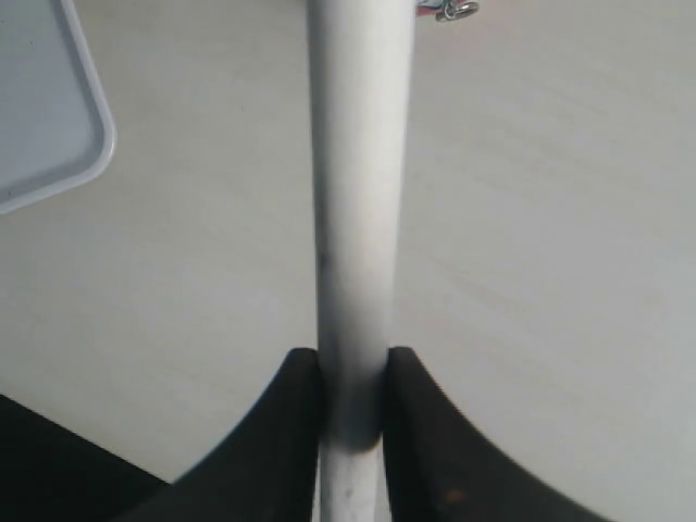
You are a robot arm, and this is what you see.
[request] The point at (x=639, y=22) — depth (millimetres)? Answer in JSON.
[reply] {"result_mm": 286}
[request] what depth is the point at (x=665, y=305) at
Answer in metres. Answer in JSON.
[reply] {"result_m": 0.294}
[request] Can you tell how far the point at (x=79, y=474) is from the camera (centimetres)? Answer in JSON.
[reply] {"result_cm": 35.6}
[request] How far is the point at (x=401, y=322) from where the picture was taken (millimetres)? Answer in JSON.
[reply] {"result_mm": 317}
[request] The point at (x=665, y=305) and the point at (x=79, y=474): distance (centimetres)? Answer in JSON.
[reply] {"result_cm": 37.4}
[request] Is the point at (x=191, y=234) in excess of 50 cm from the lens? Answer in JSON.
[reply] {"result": false}
